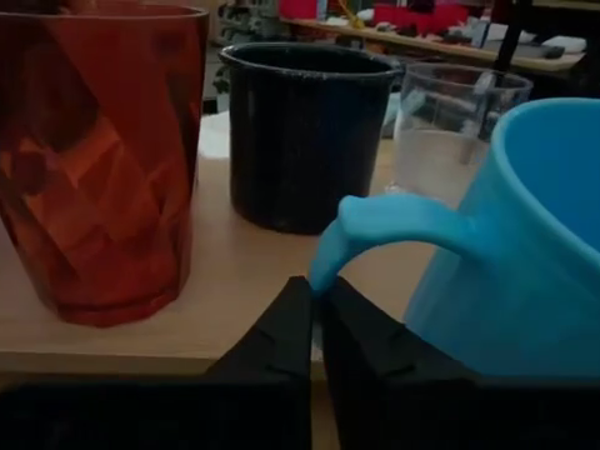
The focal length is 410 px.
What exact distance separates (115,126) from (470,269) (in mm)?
107

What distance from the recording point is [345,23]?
257.3 cm

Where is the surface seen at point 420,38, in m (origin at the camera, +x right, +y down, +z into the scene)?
(0.702, -1.092, 2.394)

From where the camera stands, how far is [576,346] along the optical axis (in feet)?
0.24

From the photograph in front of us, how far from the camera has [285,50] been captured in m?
0.26

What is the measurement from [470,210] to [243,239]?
15.3 centimetres

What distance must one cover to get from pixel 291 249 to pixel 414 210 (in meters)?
0.14

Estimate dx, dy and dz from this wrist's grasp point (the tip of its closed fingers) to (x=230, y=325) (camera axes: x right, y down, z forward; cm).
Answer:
(-3.5, 2.3, 6.1)

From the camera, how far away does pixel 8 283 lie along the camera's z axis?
0.584ft

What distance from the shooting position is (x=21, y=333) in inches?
6.13

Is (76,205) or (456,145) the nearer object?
(76,205)

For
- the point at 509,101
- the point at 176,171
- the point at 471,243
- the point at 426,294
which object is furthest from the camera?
the point at 509,101

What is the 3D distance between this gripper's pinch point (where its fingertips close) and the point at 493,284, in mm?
43

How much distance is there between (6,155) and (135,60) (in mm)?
49

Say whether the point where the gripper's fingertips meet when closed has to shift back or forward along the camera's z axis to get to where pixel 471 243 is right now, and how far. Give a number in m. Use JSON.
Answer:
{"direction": "back", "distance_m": 0.024}

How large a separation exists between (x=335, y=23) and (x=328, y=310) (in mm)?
2850

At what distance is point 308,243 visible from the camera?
0.23 metres

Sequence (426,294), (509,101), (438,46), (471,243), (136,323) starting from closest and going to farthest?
(471,243)
(426,294)
(136,323)
(509,101)
(438,46)

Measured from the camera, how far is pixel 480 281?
0.09 metres

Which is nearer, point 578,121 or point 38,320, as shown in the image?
point 578,121

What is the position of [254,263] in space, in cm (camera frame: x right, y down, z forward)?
(-2.4, 2.0, 21.0)

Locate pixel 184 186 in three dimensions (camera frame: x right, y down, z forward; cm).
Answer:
(-4.5, -1.5, 15.7)

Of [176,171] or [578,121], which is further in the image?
[176,171]

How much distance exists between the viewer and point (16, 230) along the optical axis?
0.454ft

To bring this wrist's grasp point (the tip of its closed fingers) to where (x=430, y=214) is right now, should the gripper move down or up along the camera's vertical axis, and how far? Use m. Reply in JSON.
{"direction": "up", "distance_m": 0.022}

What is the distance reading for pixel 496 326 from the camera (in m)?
0.09

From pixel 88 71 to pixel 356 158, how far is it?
13.7 centimetres
